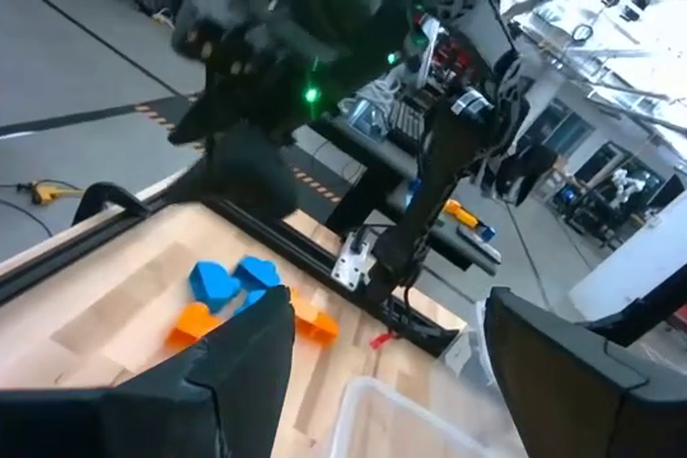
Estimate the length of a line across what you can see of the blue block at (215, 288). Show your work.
Actual size ≈ 6.6 cm
Edges: (193, 269), (230, 301)
Size in pixels = √((230 − 193)² + (301 − 269)²) = 49 px
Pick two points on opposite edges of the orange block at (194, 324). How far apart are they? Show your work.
Actual size ≈ 5.3 cm
Edges: (175, 345), (208, 310)
Size in pixels = √((208 − 175)² + (345 − 310)²) = 48 px
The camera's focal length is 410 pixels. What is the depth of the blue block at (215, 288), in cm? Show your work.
Depth = focal length × actual size / size in pixels = 410 × 6.6 / 49 = 55.2 cm
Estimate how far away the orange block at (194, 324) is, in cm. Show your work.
Depth = focal length × actual size / size in pixels = 410 × 5.3 / 48 = 45.3 cm
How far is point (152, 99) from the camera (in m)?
2.68
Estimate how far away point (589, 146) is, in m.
5.02
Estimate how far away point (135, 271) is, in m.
0.52
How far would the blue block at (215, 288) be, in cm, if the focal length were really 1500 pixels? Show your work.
Depth = focal length × actual size / size in pixels = 1500 × 6.6 / 49 = 202.0 cm
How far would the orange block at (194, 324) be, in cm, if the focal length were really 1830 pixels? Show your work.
Depth = focal length × actual size / size in pixels = 1830 × 5.3 / 48 = 202.1 cm
